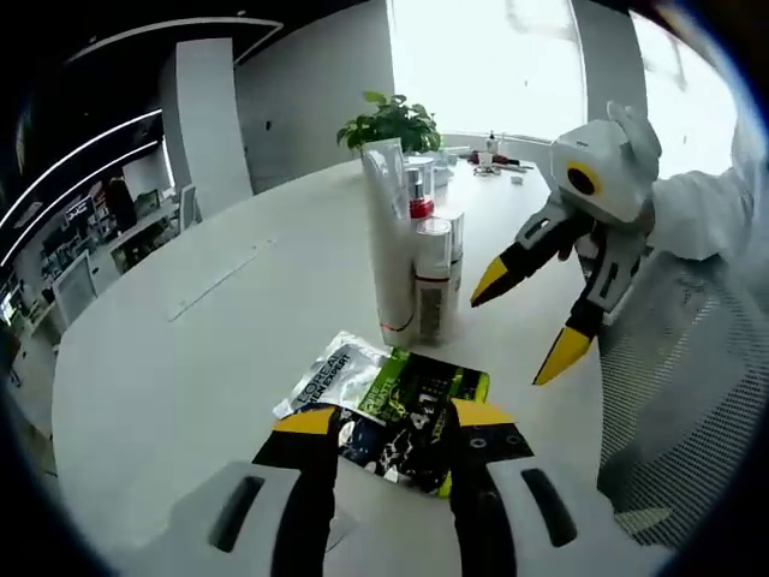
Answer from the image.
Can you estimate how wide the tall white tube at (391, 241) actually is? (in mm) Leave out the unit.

30

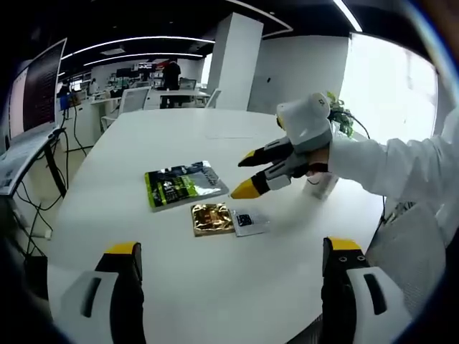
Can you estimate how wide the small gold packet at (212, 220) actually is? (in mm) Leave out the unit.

64

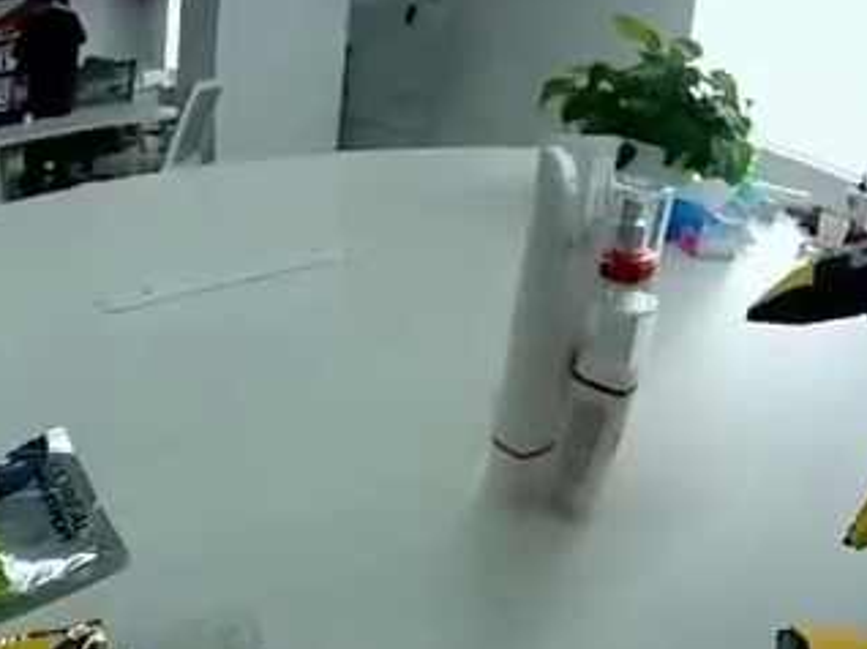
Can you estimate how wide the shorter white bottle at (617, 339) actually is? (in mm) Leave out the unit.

32

